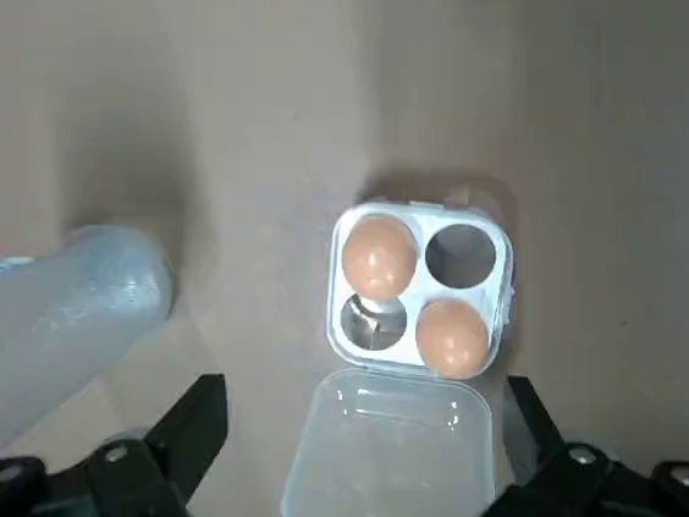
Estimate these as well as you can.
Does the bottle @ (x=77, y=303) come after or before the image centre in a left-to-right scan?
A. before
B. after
A.
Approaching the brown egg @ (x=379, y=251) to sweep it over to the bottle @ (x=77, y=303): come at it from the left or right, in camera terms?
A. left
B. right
B.
